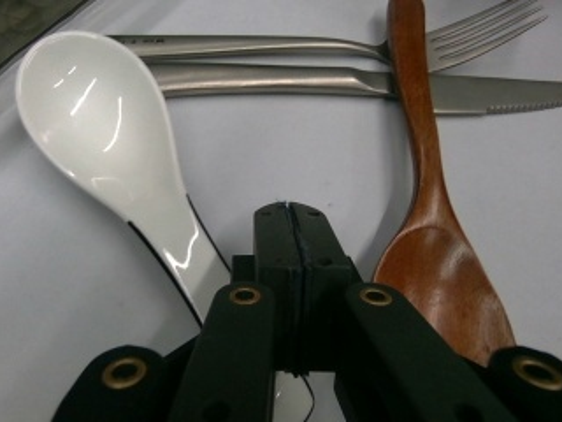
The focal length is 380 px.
The steel knife at (462, 94) and the spot at (496, 308) sit about 0.094 meters from each other.
The white ceramic spoon at (99, 123) and the brown wooden spoon at (445, 283) sit about 0.113 meters from each other.
The spot at (223, 34) and the fork at (276, 43) sit about 0.026 meters from each other.
The spot at (50, 243) and the spot at (280, 291) sit about 0.078 meters from each other.
The spot at (115, 327) and the spot at (93, 243) sit about 0.027 meters from each other.
Between the white ceramic spoon at (99, 123) and the steel knife at (462, 94), the more distant from the lens is the steel knife.
